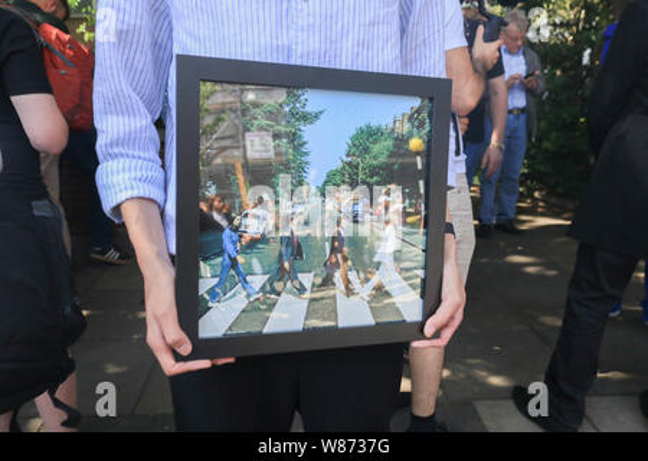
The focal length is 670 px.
What is the depth value of the black trousers @ (x=294, y=388)?
Options: 114.5cm | 244.0cm
114.5cm
What's the camera's distance to the framed photograph?
Options: 356.5cm | 96.4cm | 50.1cm | 185.4cm
96.4cm
Farther one, the man holding phone or the black picture frame?
Options: the black picture frame | the man holding phone
the man holding phone
How far from the camera would you say the shirt cuff @ (x=128, y=183) is?
Options: 60.8cm | 37.6cm | 98.3cm | 159.0cm
98.3cm
What's the additional depth of the spot at pixel (x=474, y=357) compared with the spot at pixel (x=102, y=26)?
Options: 181.4cm | 118.9cm
181.4cm
Could you estimate how far the spot at pixel (x=249, y=177) is from the camera?
Options: 150.1cm | 93.2cm
93.2cm
Determine the distance from the man holding phone @ (x=514, y=128) to the framed photograph @ (x=308, y=206).
Options: 685.9cm | 407.6cm
407.6cm
Quick check: how far is the shirt cuff @ (x=128, y=183) from the black picture frame @ (x=190, y=196)?
Options: 7.1cm | 1.9cm | 13.9cm | 3.6cm
13.9cm
